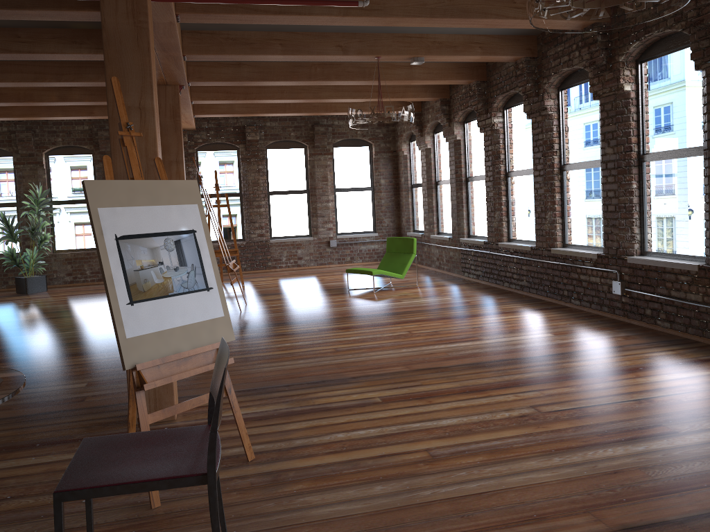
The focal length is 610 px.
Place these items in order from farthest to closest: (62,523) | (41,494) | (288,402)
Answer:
(288,402), (41,494), (62,523)

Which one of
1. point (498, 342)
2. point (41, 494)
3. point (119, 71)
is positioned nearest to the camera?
point (41, 494)

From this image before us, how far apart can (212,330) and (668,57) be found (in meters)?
5.10

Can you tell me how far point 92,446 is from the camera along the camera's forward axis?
178 cm

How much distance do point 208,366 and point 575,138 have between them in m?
5.80

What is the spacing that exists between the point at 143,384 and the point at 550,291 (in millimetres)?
6075

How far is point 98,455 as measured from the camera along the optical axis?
1.71m

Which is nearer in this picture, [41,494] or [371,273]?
[41,494]

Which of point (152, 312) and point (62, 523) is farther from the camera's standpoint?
point (152, 312)

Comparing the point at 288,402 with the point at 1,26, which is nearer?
the point at 288,402

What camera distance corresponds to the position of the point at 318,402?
4320 mm

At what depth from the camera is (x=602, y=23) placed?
3.58 m

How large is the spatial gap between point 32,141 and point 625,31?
10788 millimetres

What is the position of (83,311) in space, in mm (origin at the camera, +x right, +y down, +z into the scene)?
(-3993, 1086, 9035)

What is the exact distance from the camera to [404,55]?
738 cm

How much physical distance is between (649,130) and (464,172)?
4.53 m

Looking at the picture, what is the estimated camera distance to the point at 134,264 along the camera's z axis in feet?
10.2

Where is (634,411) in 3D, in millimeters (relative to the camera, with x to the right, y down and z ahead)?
(1747, 1084, 3836)

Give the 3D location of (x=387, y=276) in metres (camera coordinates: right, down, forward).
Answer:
(0.51, 0.62, 9.72)

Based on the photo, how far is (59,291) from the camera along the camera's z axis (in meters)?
11.6

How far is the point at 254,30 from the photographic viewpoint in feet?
22.8

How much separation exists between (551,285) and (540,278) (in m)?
0.28

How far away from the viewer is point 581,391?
168 inches
